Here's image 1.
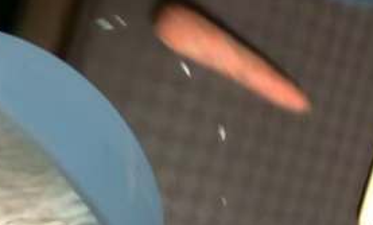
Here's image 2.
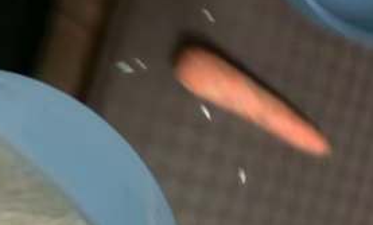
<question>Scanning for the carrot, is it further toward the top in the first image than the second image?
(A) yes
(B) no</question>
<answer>A</answer>
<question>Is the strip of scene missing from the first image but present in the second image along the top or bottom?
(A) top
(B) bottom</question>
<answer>A</answer>
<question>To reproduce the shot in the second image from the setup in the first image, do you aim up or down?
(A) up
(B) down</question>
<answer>A</answer>
